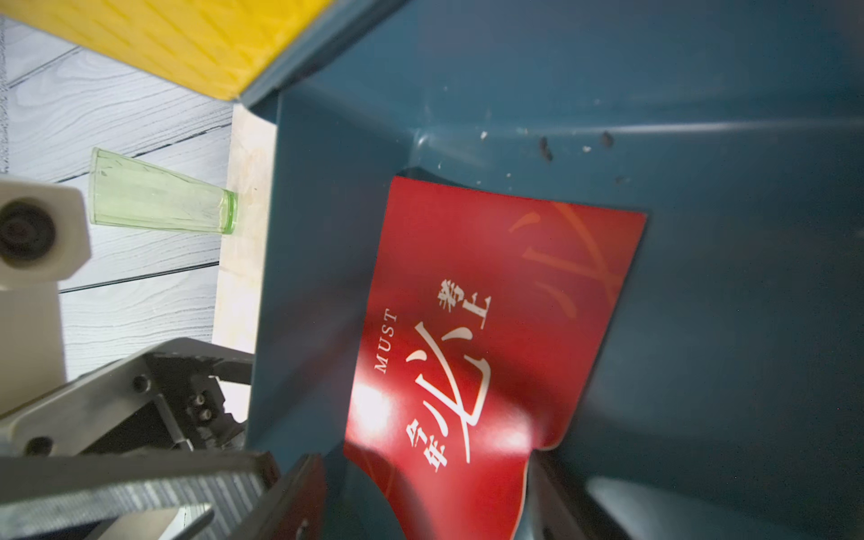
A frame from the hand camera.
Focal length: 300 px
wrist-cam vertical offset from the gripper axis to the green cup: Up 0.014 m
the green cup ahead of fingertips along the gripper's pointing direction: 0.292 m
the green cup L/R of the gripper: Left
